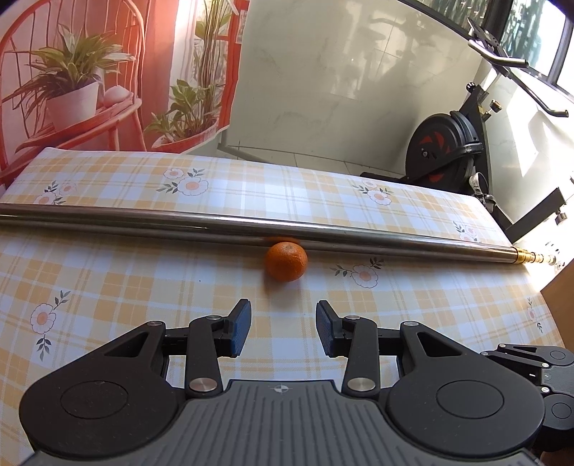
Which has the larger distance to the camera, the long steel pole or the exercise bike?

exercise bike

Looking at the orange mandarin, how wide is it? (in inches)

1.5

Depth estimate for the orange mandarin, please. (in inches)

9.2

